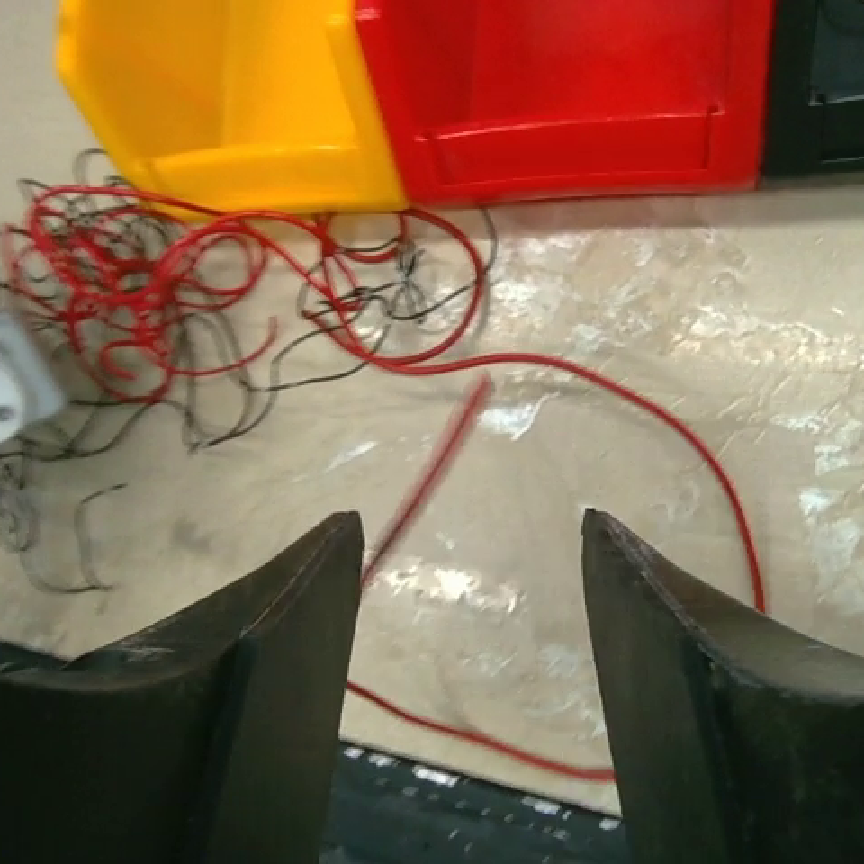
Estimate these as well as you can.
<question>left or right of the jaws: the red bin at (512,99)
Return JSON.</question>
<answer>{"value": "right"}</answer>
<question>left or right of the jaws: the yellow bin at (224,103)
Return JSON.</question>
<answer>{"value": "left"}</answer>
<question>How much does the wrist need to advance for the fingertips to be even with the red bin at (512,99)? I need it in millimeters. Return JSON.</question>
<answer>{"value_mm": 198}</answer>
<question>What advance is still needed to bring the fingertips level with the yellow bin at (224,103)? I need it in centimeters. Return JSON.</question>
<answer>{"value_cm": 24.3}</answer>
